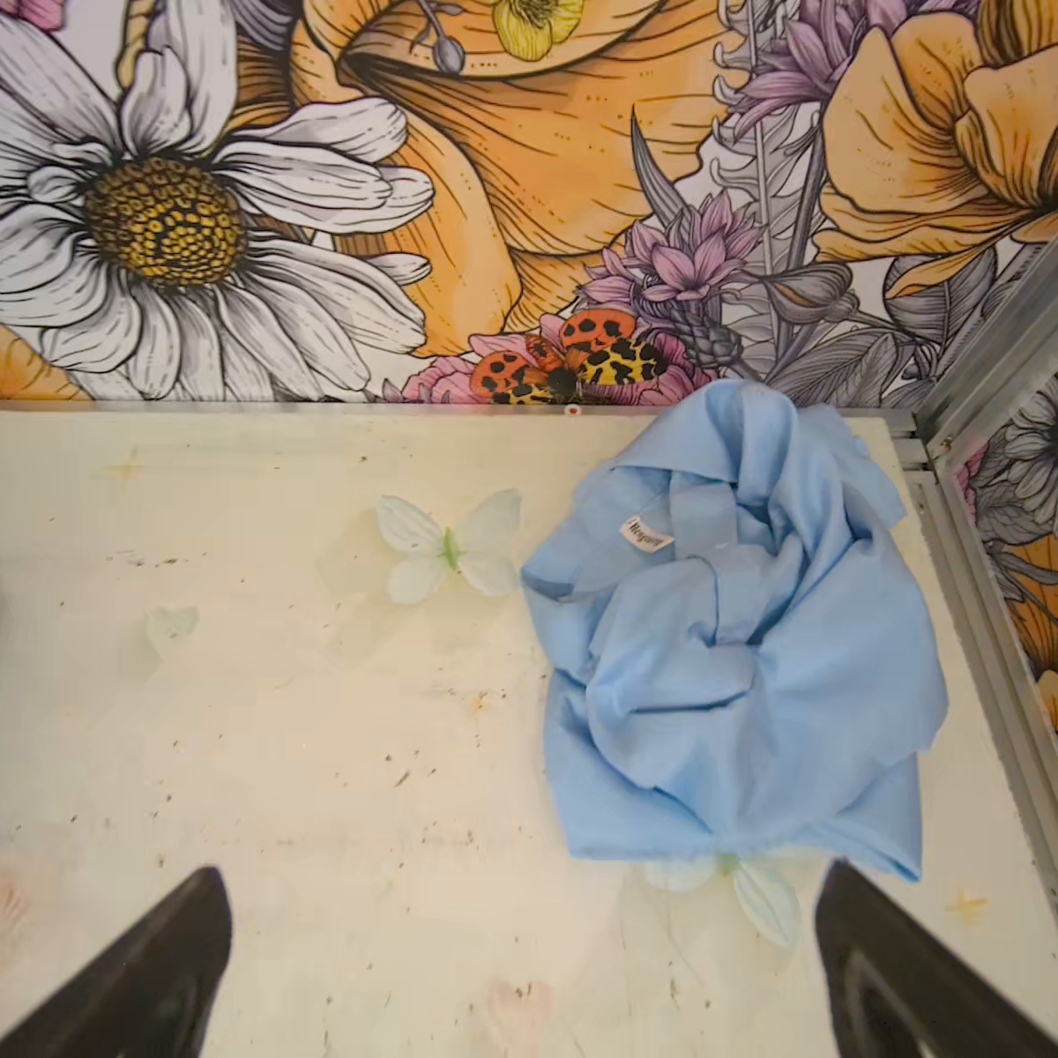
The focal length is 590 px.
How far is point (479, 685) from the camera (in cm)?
36.8
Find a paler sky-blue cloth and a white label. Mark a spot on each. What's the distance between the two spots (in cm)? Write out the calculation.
Paler sky-blue cloth: at (748, 685), depth: about 28.1 cm
White label: at (637, 534), depth: about 36.5 cm
Offset across the image: about 7.9 cm
Depth offset = 36.5 - 28.1 = 8.4 cm
Total distance = sqrt(offset across the image^2 + depth offset^2) = sqrt(7.9^2 + 8.4^2) = 11.5 cm
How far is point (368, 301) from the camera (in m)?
0.412
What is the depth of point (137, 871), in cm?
32.0
